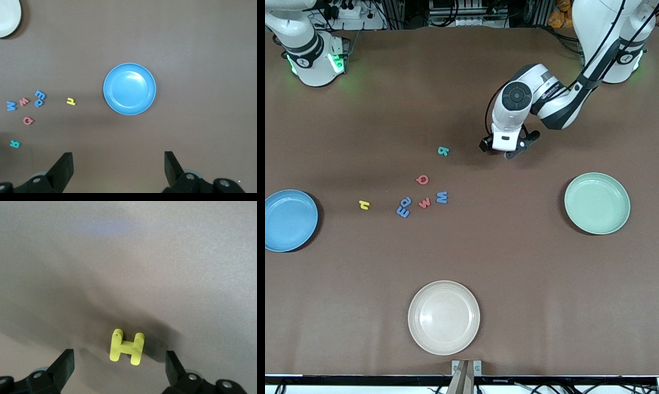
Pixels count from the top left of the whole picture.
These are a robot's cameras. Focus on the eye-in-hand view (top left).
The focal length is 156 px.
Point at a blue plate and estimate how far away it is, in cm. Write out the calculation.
Pixel: (129, 89)
Endpoints: (102, 89), (156, 89)
Span in the image = 156 − 102 = 54 px
True span ≈ 20.1 cm
Depth = focal length × true span ÷ span in the image = 156 × 20.1 ÷ 54 = 58.1 cm
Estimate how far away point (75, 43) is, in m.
0.588
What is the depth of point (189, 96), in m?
0.613
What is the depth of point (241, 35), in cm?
57.8
